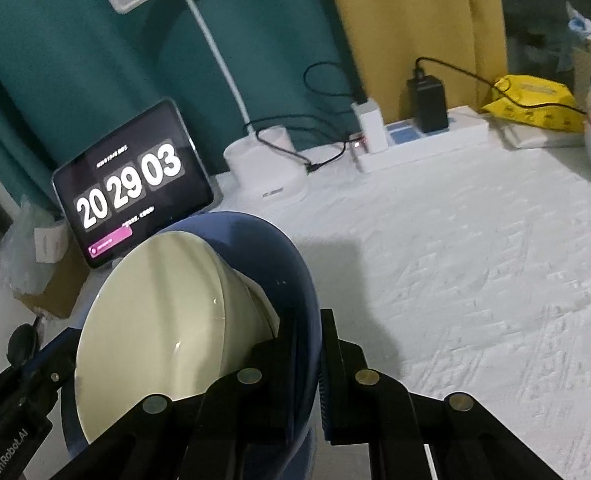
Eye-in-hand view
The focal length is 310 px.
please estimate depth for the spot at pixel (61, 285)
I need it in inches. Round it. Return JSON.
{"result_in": 15}
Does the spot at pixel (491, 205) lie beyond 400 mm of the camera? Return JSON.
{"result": false}
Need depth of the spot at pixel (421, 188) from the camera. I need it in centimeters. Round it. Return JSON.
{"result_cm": 32}
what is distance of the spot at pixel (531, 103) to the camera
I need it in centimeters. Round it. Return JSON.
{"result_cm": 27}
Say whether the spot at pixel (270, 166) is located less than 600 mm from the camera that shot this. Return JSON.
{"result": true}
